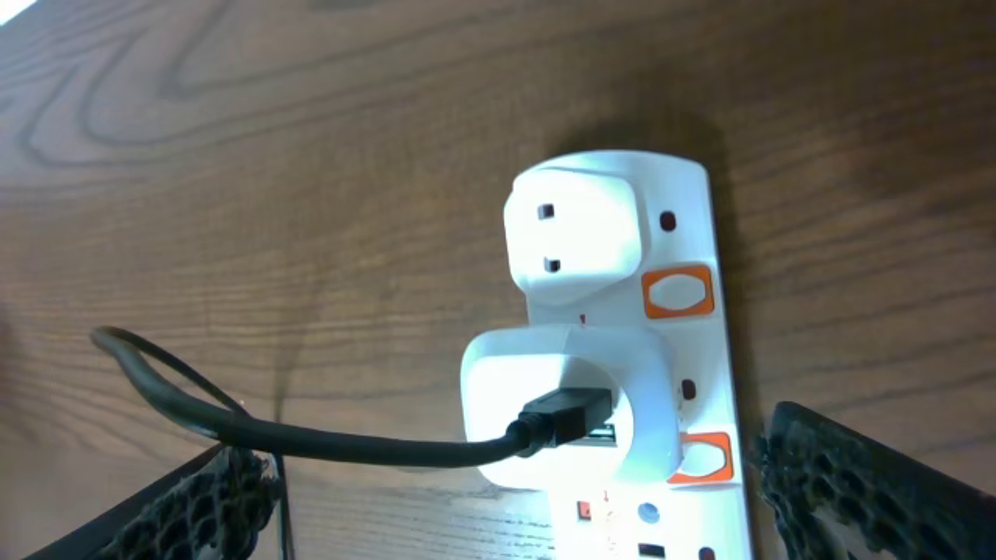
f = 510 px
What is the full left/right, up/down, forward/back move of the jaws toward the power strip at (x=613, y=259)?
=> right: 0.039 m, up: 0.009 m, forward: 0.080 m
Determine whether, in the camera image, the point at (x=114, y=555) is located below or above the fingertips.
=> below
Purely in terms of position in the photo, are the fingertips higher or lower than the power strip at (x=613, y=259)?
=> lower
